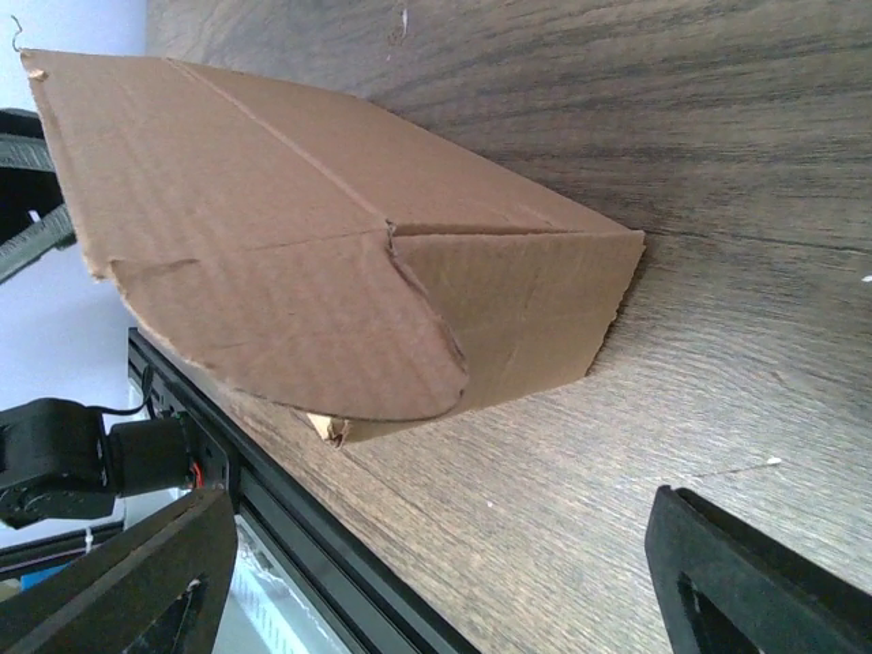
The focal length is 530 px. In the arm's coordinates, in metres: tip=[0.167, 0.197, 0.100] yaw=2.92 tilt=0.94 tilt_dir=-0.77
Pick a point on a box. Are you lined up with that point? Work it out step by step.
Box: pixel (356, 271)
Where the gripper would land if lowered straight down: (679, 446)
Error right in the picture ≈ -0.007 m
Error up in the picture ≈ 0.044 m
Picture right, in the arm's axes = (cos(yaw), sin(yaw)) = (cos(2.92), sin(2.92)) = (-0.976, 0.220)
Picture up, in the arm's axes = (-sin(yaw), cos(yaw)) = (-0.220, -0.976)
Move = error right × picture right + error up × picture up = -0.007 × (-0.976, 0.220) + 0.044 × (-0.220, -0.976) = (-0.003, -0.044) m
Target = tip + move = (0.167, 0.197) + (-0.003, -0.044) = (0.164, 0.153) m
Length of the move = √((-0.003)² + (-0.044)²) = 0.044 m
Lined up (within 0.02 m)? 0.044 ≥ 0.02, so no
